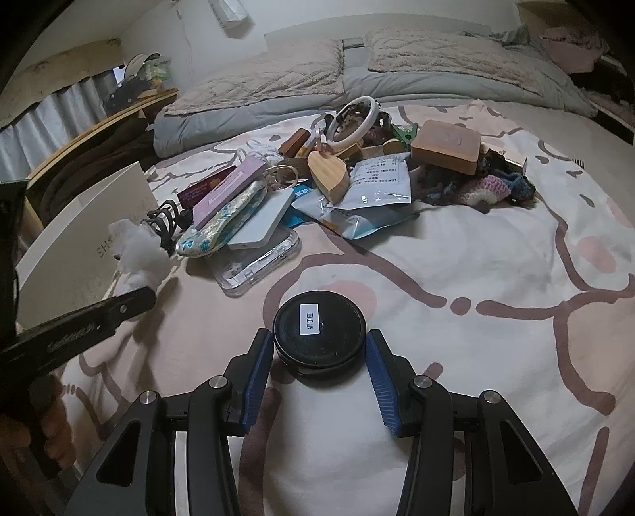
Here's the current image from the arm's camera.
- How far does the camera sit from the wooden heart seen at (x=327, y=176) in centimetres?
- 19.9 cm.
- What's the z-distance of the round black tin seen at (x=319, y=331) from the camera in centimetres?
- 11.6 cm.
- What's the distance from my viewpoint to the brown box seen at (x=446, y=147) in centimetres?
- 17.6 cm.
- Check: the surface at (x=199, y=460) nearer than 8 cm to camera? Reply YES or NO.
- YES.
